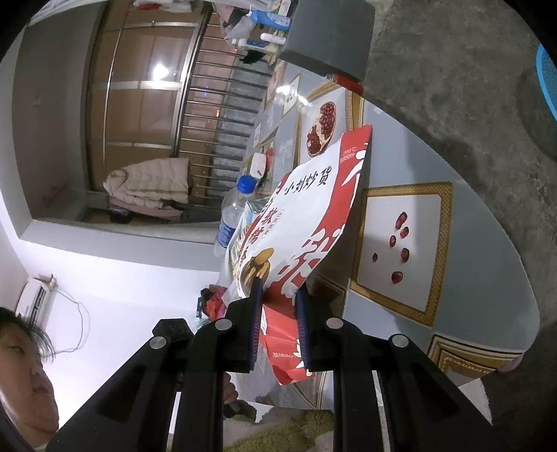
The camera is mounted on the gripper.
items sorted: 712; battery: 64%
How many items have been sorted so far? 712 items
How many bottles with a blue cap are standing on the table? One
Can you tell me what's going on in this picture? A black gripper is at a red and white snack-like packet over a table decorated with pomegranate pictures, with a blue-capped plastic bottle and other items farther back.
Tell me which of the spot at (148,75) and the red bag at (307,209) is more distant from the lens. the spot at (148,75)
